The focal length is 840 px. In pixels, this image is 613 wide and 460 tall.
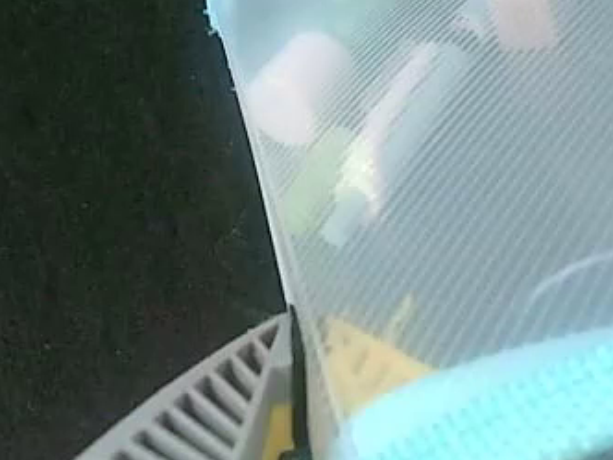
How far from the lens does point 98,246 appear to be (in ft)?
0.907

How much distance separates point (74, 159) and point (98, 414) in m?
0.081

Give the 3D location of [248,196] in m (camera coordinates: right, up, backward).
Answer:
(-0.018, 0.011, -0.269)

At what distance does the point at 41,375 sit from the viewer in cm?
27.7

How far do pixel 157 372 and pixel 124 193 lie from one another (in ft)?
0.190

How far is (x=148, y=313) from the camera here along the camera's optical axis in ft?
0.892

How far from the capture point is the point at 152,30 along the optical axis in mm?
277

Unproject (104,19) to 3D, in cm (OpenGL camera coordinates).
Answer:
(-6.5, 6.8, -28.0)

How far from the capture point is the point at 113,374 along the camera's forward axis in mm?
272

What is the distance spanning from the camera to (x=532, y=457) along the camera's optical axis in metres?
0.083

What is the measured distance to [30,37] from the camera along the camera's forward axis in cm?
28.3

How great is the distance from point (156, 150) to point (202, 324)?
57 millimetres

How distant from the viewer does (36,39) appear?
0.929ft

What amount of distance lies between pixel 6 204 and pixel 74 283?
3.4cm
